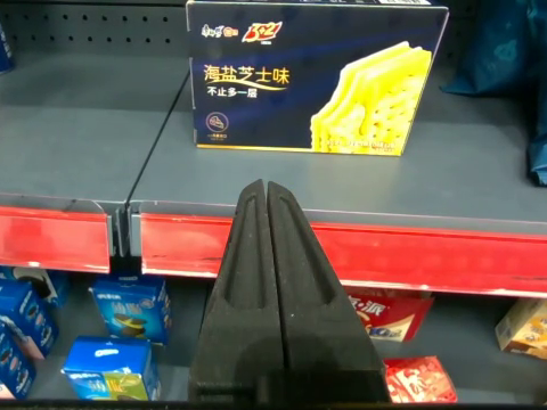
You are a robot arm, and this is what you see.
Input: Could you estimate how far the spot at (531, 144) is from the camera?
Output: about 310 millimeters
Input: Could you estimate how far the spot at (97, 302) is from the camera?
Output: about 532 millimeters
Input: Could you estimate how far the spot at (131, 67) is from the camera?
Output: about 420 millimeters
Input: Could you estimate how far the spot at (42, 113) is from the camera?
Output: about 326 millimeters
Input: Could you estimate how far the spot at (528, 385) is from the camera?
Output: about 591 millimeters
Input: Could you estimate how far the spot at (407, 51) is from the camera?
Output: about 253 millimeters
